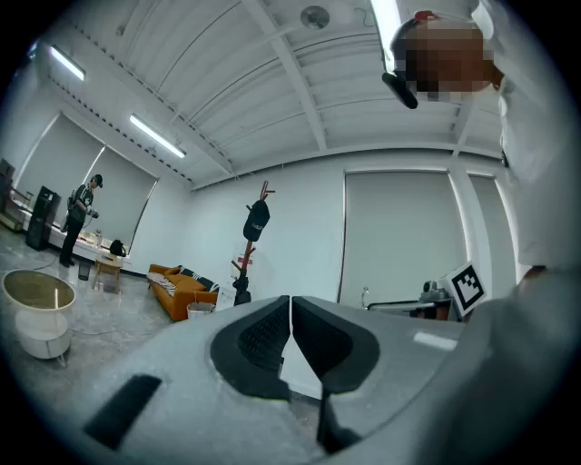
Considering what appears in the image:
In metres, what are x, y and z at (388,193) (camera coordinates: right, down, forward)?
(1.268, -0.478, 1.552)

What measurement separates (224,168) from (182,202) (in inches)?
80.58

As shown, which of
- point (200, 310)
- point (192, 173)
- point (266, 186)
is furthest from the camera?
point (192, 173)

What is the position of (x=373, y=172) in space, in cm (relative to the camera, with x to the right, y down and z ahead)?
(118.7, -84.3, 172.4)

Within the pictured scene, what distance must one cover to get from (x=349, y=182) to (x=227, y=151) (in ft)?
7.43

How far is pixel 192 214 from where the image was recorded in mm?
3145

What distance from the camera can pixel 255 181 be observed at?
8.107 feet

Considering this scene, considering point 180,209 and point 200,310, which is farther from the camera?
point 180,209

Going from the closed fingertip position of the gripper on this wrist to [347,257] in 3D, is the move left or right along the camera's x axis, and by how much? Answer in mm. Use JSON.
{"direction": "right", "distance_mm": 636}

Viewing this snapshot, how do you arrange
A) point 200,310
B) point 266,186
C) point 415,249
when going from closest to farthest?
point 266,186
point 415,249
point 200,310

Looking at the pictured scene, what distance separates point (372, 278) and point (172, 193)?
4792 mm

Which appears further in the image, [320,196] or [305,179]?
[305,179]

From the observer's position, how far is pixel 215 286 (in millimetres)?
1910

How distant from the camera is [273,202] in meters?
2.08

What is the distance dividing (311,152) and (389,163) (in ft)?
3.78

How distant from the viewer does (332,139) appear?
1730 mm

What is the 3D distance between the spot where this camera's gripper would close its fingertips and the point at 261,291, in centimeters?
169.3

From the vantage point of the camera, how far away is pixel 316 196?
5.900ft

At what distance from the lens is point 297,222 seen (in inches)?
69.33

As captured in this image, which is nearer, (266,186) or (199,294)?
(266,186)

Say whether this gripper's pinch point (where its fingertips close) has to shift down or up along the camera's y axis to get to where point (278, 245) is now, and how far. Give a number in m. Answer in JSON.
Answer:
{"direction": "down", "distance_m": 0.146}

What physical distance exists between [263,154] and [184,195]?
2881 millimetres

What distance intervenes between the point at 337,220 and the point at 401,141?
1.45m

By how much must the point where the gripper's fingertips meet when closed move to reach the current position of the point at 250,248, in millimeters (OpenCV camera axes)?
(-287, 69, 787)

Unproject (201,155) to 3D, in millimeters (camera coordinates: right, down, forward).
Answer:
(-1926, -1592, 2400)

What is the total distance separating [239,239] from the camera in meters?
2.09

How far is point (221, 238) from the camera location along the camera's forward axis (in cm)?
230.5
